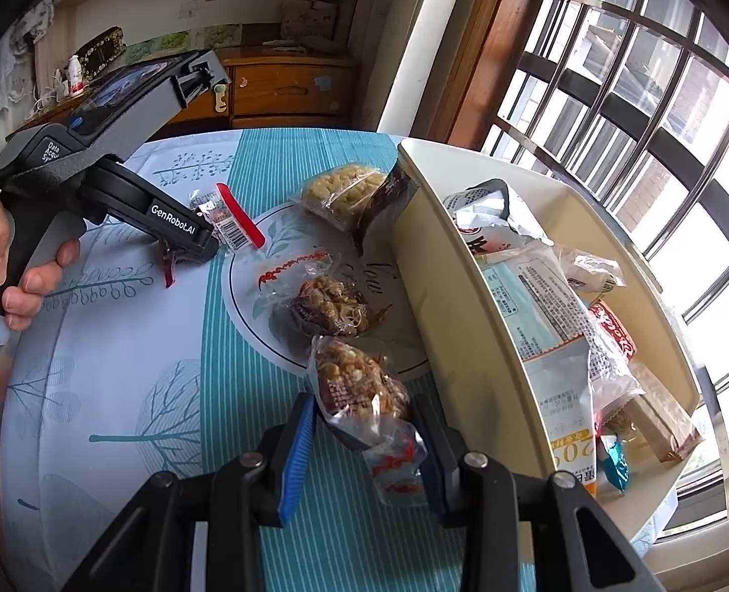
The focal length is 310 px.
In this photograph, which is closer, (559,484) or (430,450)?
(559,484)

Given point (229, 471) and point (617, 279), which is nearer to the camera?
point (229, 471)

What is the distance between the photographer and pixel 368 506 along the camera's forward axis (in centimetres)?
14.3

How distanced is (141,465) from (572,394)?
9.33 inches

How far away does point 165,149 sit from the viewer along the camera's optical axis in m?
0.337

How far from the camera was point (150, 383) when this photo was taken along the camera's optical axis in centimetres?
15.6

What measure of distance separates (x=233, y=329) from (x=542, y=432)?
0.191 m

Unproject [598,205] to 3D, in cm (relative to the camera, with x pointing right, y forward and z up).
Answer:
(39.7, 39.5, 16.4)

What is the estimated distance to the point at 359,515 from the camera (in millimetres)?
138

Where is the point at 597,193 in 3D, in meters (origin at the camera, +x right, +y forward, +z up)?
(0.404, 0.398, 0.189)

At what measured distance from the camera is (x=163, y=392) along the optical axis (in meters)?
0.156

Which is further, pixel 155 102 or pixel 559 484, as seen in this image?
pixel 155 102

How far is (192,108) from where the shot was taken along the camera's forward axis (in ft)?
2.083

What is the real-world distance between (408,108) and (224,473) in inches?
30.33

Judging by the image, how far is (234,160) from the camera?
334mm

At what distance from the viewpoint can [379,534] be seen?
0.435 feet

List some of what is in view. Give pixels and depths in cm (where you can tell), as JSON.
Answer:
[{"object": "barred window", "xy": [637, 101]}, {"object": "cream bin", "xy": [440, 277], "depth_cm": 18.0}]

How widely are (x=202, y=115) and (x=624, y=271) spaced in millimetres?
967
